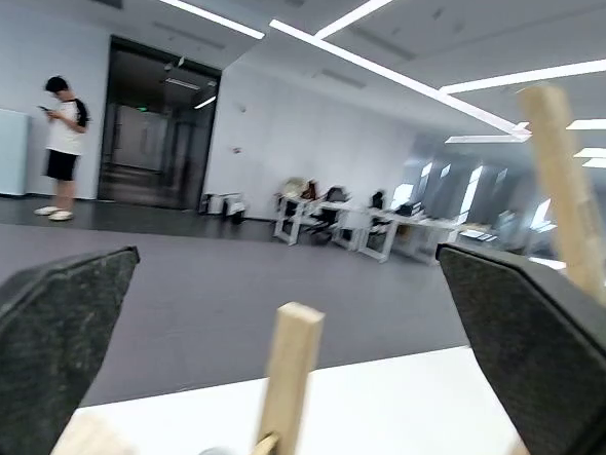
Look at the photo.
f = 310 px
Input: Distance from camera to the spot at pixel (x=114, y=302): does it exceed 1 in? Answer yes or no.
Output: Yes
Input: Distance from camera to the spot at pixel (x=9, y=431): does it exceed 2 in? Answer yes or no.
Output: Yes
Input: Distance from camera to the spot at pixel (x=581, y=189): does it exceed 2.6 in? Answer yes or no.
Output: Yes
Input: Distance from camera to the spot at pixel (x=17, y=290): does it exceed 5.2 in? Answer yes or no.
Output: No
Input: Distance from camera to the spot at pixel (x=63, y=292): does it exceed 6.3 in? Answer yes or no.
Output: No
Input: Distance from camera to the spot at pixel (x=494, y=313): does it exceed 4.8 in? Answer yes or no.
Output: No
